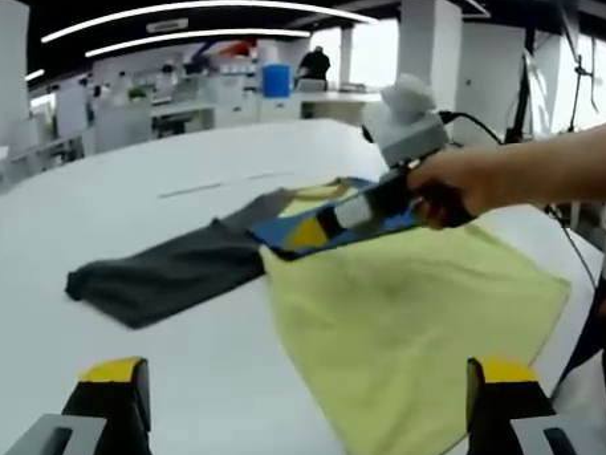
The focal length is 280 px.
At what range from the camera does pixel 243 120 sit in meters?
2.280

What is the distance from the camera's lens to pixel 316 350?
0.212m

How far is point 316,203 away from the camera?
0.445 meters

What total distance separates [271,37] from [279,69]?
14.672ft

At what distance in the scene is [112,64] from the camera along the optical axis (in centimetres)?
439.3

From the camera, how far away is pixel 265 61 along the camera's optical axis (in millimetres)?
5464

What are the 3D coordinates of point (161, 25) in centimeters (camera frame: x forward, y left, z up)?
(436.7, 305.5, 441.9)

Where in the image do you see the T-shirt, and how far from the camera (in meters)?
(399, 303), 0.259 meters

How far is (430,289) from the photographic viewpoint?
27.6cm

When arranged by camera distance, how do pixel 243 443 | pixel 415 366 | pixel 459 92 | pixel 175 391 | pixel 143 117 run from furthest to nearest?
pixel 459 92 → pixel 143 117 → pixel 415 366 → pixel 175 391 → pixel 243 443

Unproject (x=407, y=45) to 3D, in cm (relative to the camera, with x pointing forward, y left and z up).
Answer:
(361.4, -165.5, 293.6)

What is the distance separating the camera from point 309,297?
264mm

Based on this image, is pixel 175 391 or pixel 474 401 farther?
pixel 175 391

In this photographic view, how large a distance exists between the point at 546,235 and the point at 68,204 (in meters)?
0.989

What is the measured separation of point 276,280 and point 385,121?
18.3cm

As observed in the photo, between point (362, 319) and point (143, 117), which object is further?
point (143, 117)

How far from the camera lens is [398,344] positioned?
0.216 m

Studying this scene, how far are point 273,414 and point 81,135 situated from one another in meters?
2.392

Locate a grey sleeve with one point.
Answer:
(169, 273)
